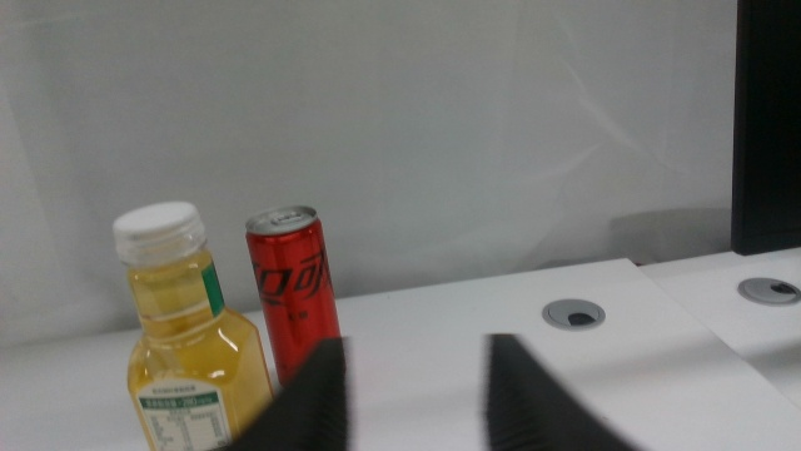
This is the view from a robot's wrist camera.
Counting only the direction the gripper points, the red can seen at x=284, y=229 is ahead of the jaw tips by 28.4 cm.
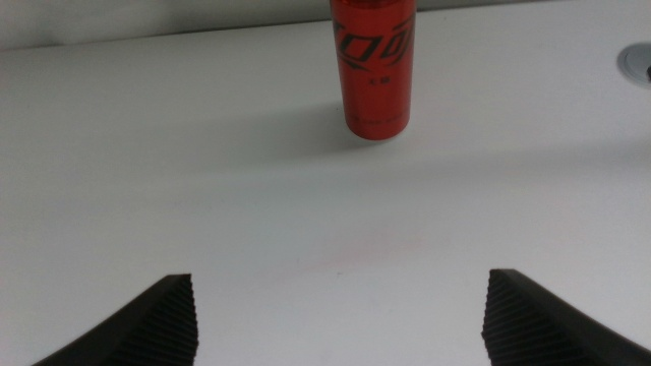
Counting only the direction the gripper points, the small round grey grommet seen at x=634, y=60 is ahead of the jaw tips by 32.3 cm.
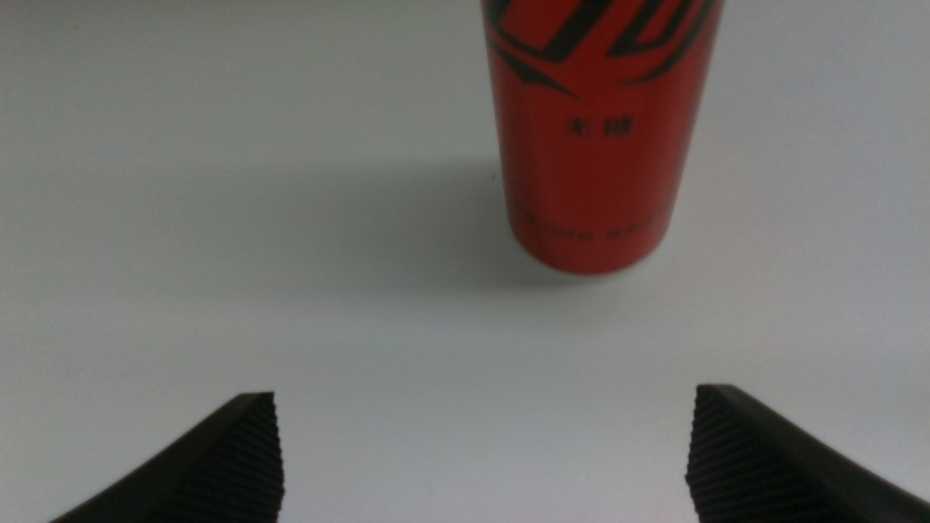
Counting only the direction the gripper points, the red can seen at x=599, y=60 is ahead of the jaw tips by 4.7 cm.
